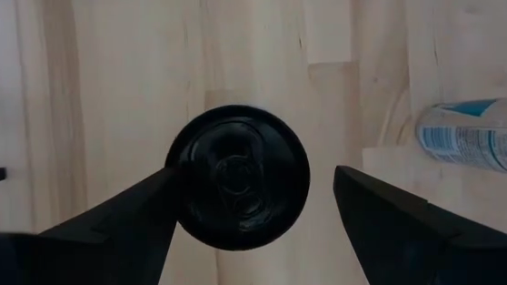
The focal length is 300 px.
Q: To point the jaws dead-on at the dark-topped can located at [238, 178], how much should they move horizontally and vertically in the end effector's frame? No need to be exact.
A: Left 1 centimetre; up 0 centimetres.
